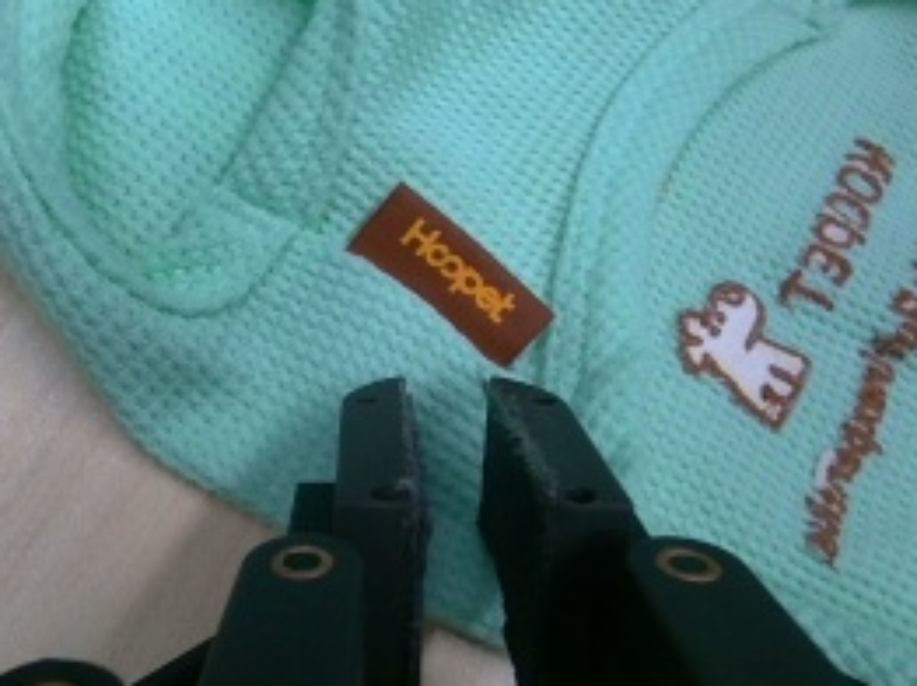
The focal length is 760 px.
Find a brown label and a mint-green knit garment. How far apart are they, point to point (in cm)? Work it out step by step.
Brown label: at (411, 239), depth ≈ 10.1 cm
Mint-green knit garment: at (785, 166), depth ≈ 13.2 cm
Gap across the image ≈ 7.0 cm
Depth gap = 13.2 − 10.1 = 3.1 cm
Straight-line distance = √(gap across the image² + depth gap²) = √(7.0² + 3.1²) = 7.7 cm
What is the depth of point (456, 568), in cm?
9.5
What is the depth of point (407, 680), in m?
0.075
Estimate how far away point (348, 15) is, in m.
0.106
